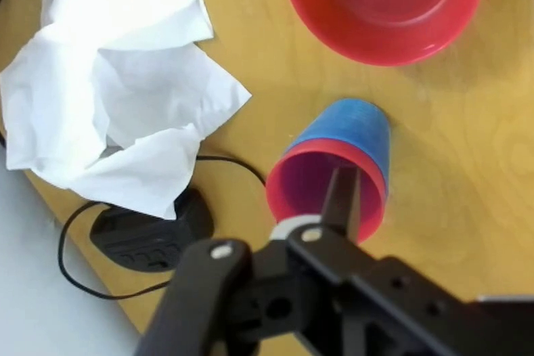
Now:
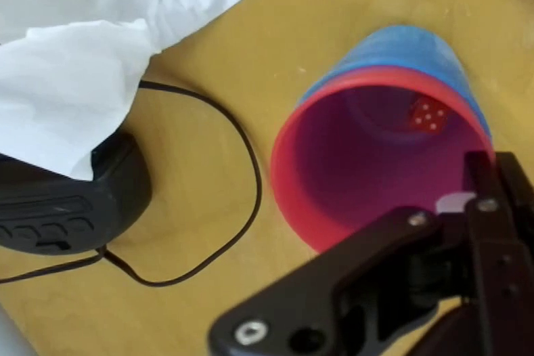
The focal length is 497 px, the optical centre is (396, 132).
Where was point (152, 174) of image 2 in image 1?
[213, 214]
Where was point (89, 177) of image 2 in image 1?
[173, 217]
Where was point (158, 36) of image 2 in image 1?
[203, 129]
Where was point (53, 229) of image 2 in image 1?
[157, 253]
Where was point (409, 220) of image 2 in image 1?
on the gripper
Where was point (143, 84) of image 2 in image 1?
[199, 157]
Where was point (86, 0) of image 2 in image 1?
[162, 116]
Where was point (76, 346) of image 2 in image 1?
hidden
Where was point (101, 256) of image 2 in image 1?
hidden
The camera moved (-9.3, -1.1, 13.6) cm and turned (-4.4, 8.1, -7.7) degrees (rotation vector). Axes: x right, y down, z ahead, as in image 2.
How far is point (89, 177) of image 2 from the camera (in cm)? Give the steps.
Same point in image 1: (173, 217)
Lens distortion: small
With the camera's turn undone = (173, 217) rotated by (4.4, -8.1, 7.7) degrees = (77, 146)
Parallax in y = 146 - 177 = -31 px
Pixels from centre = 146 - 132 = 14 px
Depth = (focal length * move down - pixels from centre * move ahead) / parallax = (497 * (-1.1) - 14 * 13.6) / (-31) = (-546.7 - 190.4) / (-31) = -737.1 / (-31) = 23.8 cm
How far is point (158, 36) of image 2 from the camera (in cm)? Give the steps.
Same point in image 1: (203, 129)
Lens distortion: small
With the camera's turn undone = (203, 129) rotated by (4.4, -8.1, 7.7) degrees = (121, 56)
Parallax in x = 121 - 158 = -37 px
Pixels from centre = 121 - 396 = -275 px
Depth = (focal length * move right - pixels from centre * move ahead) / parallax = (497 * (-9.3) - (-275) * 13.6) / (-37) = (-4622.1 - (-3740)) / (-37) = -882.1 / (-37) = 23.8 cm
